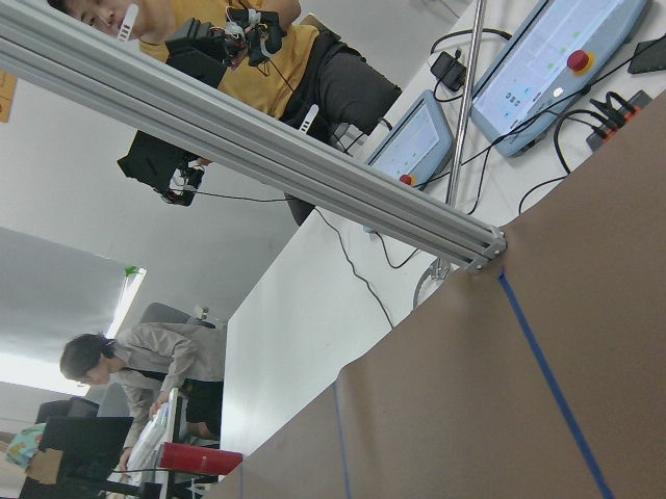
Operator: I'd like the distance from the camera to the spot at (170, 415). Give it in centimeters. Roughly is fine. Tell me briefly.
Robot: From where the picture was taken, the spot at (170, 415) is about 209 cm away.
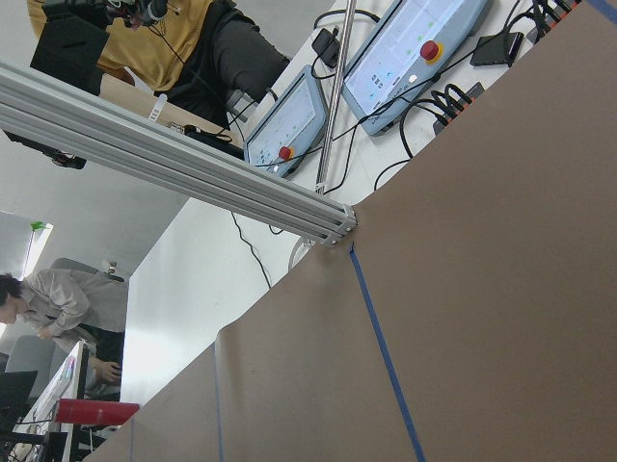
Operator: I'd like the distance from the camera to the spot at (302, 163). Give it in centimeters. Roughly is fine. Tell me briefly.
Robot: From where the picture was taken, the spot at (302, 163) is about 101 cm away.
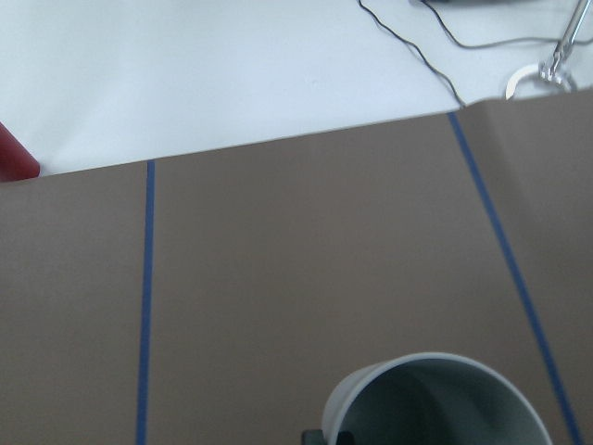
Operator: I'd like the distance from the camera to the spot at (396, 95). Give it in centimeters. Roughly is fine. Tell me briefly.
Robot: From where the picture was taken, the spot at (396, 95) is about 70 cm away.
